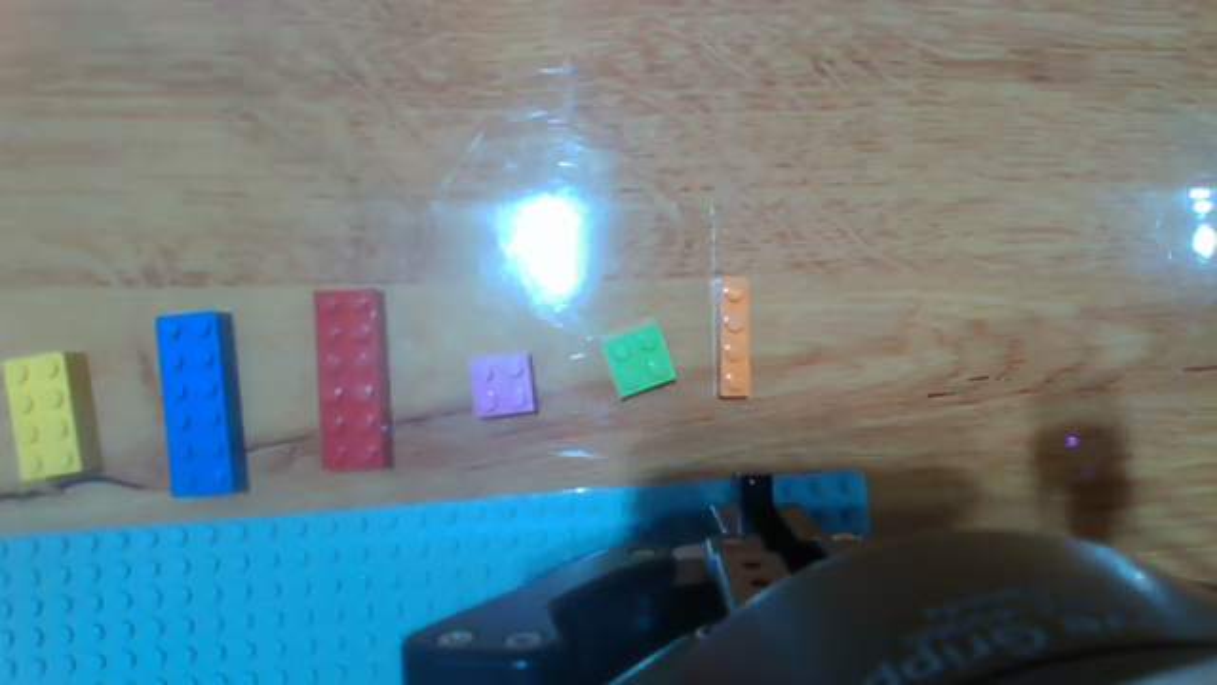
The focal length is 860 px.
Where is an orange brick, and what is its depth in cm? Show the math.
Pixel: (733, 362)
Edge pixels: (731, 278), (734, 396)
Span in pixels = sqrt((734 - 731)**2 + (396 - 278)**2) = 118 px
Real span ~ 3.2 cm
Depth = focal length * real span / span in pixels = 860 * 3.2 / 118 = 23.3 cm
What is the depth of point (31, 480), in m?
0.23
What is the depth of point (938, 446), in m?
0.24
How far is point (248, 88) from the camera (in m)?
0.24
